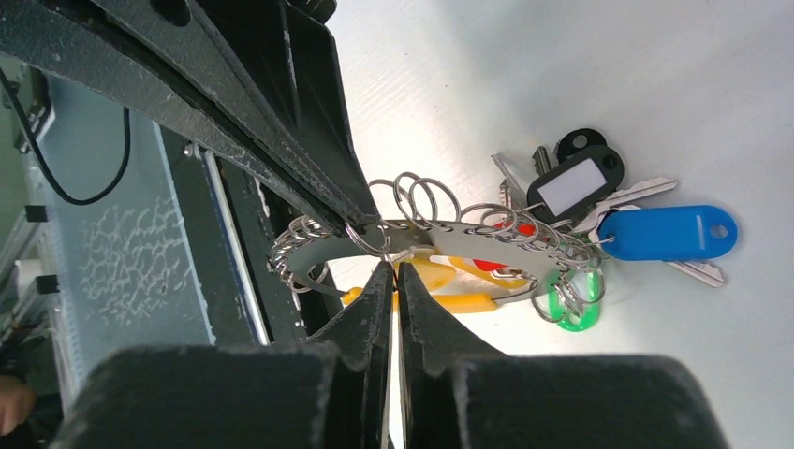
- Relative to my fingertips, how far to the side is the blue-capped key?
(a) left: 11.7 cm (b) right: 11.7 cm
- (b)
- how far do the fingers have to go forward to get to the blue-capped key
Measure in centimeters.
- 1.6 cm
